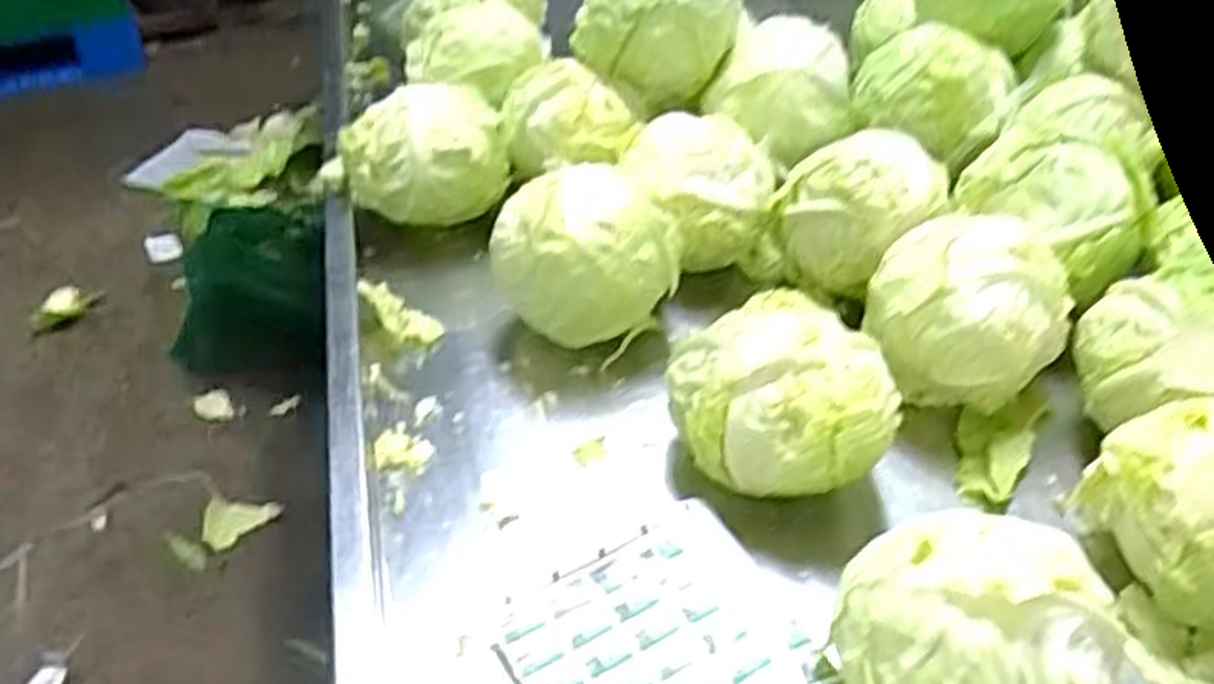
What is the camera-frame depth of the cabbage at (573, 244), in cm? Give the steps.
Edge pixels: (489, 255), (679, 255)
Real size parallel to the image plane: about 13.1 cm
Apparent size = 679 - 489 = 190 px
Focal length: about 1040 px
Depth = focal length * real size / apparent size = 1040 * 13.1 / 190 = 71.7 cm
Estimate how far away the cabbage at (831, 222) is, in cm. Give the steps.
Edge pixels: (763, 282), (910, 136)
Real size parallel to the image plane: about 15.2 cm
Apparent size = sqrt((910 - 763)^2 + (282 - 136)^2) = 207 px
Depth = focal length * real size / apparent size = 1040 * 15.2 / 207 = 76.4 cm
